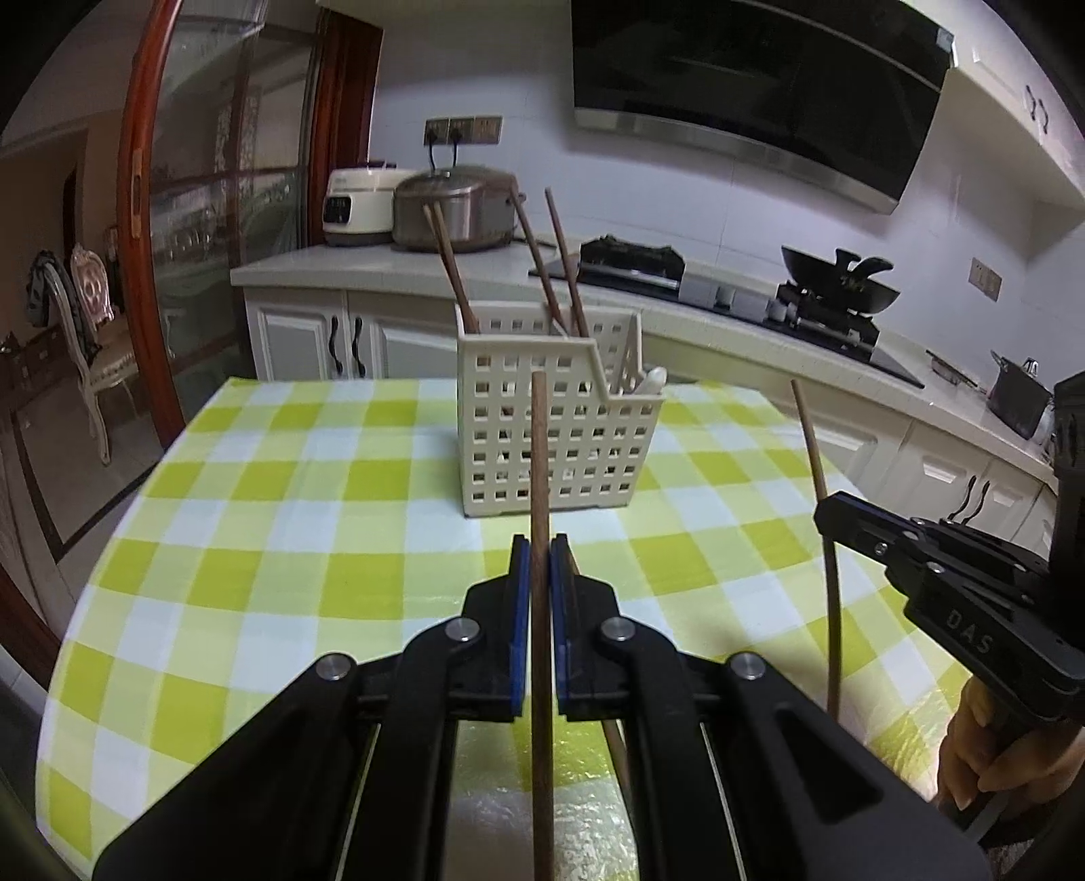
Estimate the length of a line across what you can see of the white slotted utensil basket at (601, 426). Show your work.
Actual size: about 14.3 cm
Edge pixels: (458, 409), (661, 404)
Size in pixels = sqrt((661 - 458)^2 + (409 - 404)^2) = 203 px
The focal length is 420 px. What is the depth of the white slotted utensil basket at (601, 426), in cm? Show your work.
Depth = focal length * actual size / size in pixels = 420 * 14.3 / 203 = 29.6 cm
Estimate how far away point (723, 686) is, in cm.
6.5
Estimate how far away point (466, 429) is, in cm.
27.4
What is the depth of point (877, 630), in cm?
24.3
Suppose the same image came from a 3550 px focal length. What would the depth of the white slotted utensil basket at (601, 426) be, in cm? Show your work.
Depth = focal length * actual size / size in pixels = 3550 * 14.3 / 203 = 250.1 cm
